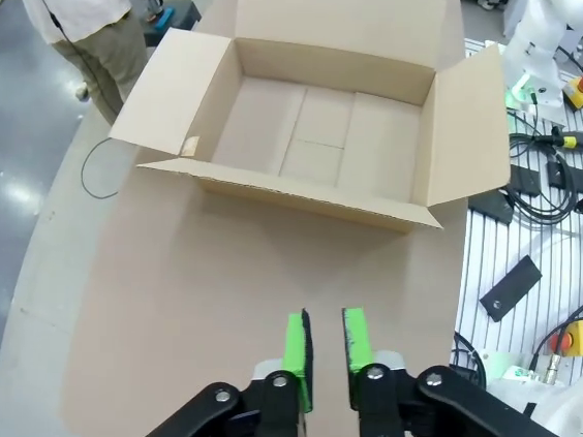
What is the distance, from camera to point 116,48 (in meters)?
1.063

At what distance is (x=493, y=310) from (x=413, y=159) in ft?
1.099

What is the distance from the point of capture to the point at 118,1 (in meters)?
0.945

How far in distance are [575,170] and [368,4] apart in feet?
2.100

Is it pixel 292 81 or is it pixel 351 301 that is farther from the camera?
pixel 292 81

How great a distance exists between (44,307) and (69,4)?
131.5cm

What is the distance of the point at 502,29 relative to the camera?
6.430 feet

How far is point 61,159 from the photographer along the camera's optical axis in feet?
5.678

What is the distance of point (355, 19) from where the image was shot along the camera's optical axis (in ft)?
1.770

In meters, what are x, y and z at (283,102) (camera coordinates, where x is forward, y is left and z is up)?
(0.665, 0.014, 0.212)

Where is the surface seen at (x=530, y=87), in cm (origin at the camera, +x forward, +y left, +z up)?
(75.7, -59.2, 32.8)

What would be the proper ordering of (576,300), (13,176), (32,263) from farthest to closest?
(13,176) → (32,263) → (576,300)

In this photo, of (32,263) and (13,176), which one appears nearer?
(32,263)

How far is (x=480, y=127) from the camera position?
439 mm

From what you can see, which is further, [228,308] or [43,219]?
[43,219]

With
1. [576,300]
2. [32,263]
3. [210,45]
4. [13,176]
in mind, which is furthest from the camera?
[13,176]

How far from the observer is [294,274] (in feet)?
1.828

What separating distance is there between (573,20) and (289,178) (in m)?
0.659

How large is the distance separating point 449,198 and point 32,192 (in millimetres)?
2015

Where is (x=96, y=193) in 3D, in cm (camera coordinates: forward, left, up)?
(163.8, 93.7, 12.2)

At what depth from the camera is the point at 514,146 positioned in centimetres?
76.3

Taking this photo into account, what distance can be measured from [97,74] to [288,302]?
1.243m

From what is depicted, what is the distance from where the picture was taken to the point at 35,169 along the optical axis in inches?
67.97
